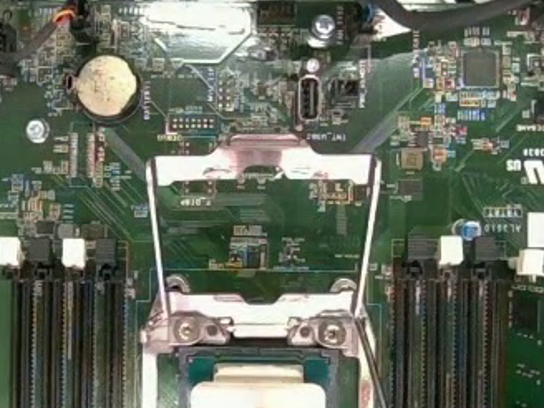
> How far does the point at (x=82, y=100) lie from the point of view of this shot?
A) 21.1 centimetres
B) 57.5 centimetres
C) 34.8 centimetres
A
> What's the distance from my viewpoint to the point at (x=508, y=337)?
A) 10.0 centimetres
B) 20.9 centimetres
B
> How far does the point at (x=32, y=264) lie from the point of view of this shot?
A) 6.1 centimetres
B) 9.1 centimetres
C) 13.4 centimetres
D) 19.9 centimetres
D
